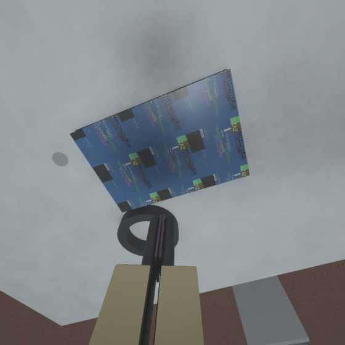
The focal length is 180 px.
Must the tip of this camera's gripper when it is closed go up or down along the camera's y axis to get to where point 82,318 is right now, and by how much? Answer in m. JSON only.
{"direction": "down", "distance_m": 0.381}

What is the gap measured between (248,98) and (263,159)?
91 mm

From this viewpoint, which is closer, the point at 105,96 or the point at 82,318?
the point at 105,96

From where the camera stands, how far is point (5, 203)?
0.300 metres

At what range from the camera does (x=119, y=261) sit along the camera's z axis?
0.375 meters

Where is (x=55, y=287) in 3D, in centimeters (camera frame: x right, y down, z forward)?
(-28.4, 27.8, 42.6)

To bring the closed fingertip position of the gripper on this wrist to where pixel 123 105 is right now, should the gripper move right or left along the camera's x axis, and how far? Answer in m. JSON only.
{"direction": "left", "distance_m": 0.055}

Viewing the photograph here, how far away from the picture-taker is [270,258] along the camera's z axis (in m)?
0.366

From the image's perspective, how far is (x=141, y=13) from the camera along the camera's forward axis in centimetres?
17.8

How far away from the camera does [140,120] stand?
214mm

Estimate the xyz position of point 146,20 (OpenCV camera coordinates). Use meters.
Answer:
(-0.026, -0.156, 0.181)

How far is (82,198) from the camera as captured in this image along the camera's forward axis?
293mm

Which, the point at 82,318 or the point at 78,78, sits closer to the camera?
the point at 78,78

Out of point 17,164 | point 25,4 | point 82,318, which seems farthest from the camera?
point 82,318

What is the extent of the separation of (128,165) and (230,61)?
0.578 ft

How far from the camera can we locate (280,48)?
0.191 meters

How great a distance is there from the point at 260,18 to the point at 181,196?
0.779 feet

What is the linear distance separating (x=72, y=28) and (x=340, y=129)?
0.345 metres

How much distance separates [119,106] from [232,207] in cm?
23.4

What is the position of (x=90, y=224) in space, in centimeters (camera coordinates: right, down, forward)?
(-15.1, 9.5, 32.3)

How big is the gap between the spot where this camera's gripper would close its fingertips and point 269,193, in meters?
0.229

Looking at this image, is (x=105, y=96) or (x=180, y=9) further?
(x=105, y=96)

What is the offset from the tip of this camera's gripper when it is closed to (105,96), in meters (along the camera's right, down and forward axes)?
(-0.076, -0.131, 0.091)

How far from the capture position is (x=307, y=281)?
1.816 m

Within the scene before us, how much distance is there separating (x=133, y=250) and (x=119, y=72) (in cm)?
28.2

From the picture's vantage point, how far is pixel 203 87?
0.642 feet

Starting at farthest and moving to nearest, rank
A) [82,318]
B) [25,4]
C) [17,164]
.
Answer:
[82,318]
[17,164]
[25,4]
